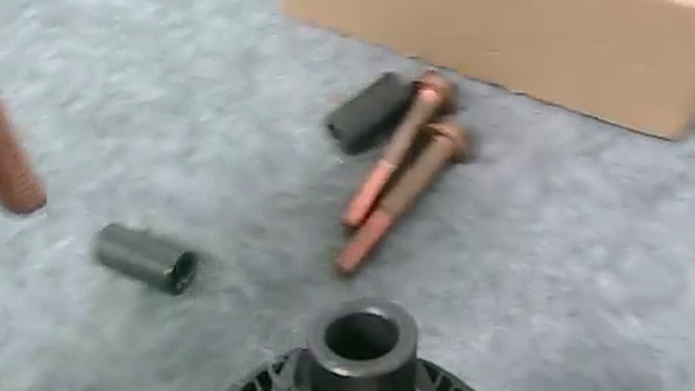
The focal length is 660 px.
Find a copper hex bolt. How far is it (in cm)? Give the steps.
Location: (434, 97)
Opposite edges: (349, 203), (445, 78)
Size in pixels = sqrt((445 - 349)^2 + (203 - 78)^2) = 158 px
True size ≈ 6.4 cm
Distance from the camera = focal length * true size / size in pixels = 660 * 6.4 / 158 = 26.7 cm
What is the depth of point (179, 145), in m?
0.28
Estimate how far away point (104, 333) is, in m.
0.25
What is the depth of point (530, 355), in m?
0.23
